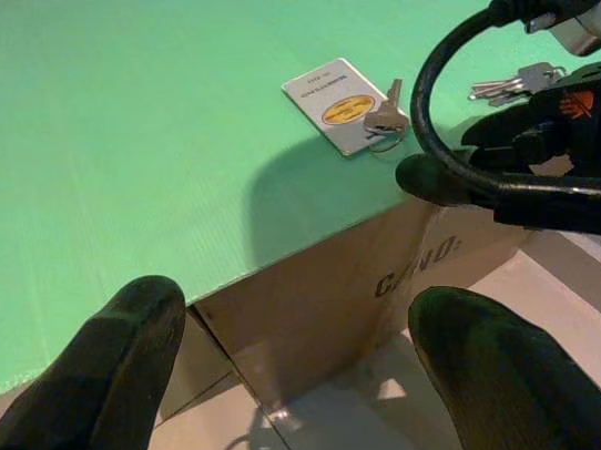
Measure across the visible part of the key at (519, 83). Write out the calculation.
Real size ≈ 5.6 cm
Endpoints: (474, 99), (563, 69)
Size in pixels = √((563 - 474)² + (99 - 69)²) = 94 px
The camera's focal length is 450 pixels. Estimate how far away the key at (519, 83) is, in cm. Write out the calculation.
Depth = focal length × real size / size in pixels = 450 × 5.6 / 94 = 26.8 cm
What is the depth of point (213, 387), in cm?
71.5
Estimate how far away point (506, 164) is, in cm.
19.0
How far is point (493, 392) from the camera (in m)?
0.072
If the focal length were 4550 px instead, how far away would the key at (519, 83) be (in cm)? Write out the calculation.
Depth = focal length × real size / size in pixels = 4550 × 5.6 / 94 = 271.1 cm
